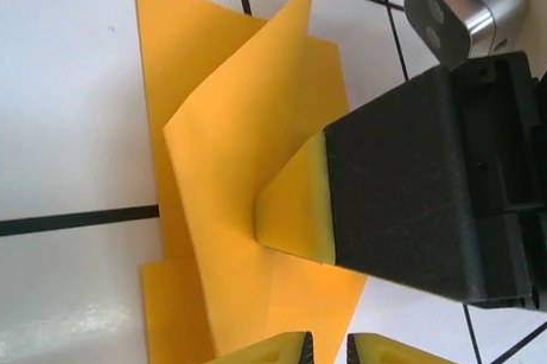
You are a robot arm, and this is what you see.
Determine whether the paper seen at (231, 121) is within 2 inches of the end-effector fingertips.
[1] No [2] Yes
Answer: 1
